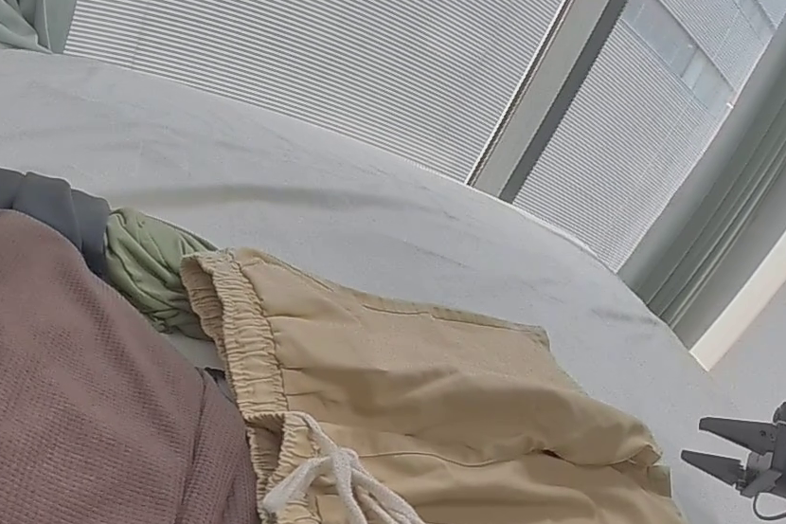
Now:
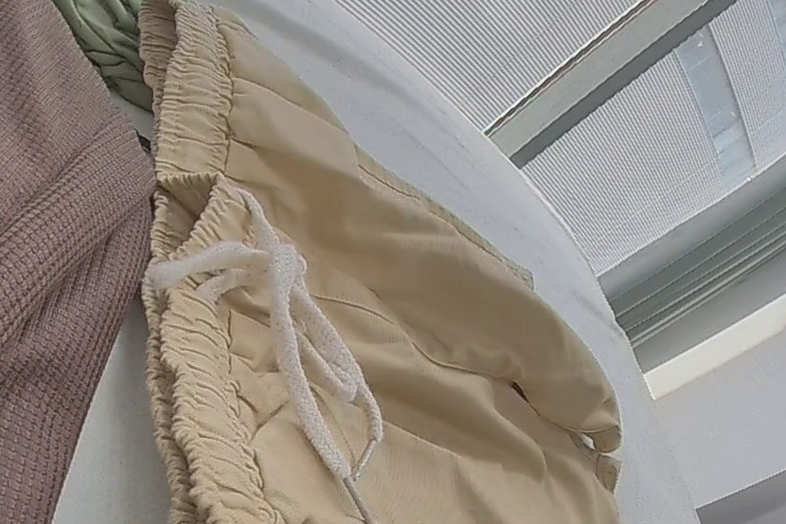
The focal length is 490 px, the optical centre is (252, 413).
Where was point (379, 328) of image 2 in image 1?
[420, 463]
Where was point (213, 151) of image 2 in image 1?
[273, 382]
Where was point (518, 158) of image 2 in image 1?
[514, 182]
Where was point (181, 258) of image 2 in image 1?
[277, 482]
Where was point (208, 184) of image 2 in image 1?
[279, 420]
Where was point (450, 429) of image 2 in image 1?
[491, 516]
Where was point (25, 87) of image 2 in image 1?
[150, 398]
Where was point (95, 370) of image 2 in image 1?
out of view
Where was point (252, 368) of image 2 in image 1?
out of view
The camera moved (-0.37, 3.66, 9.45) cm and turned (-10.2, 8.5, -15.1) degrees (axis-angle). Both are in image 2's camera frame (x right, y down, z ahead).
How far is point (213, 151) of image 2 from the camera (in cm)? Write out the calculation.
Same point in image 1: (273, 382)
Lens distortion: too large to triangulate
Depth ≈ 17.8 cm
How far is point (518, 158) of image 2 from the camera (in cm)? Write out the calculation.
Same point in image 1: (514, 182)
Lens distortion: too large to triangulate
Depth ≈ 124.5 cm
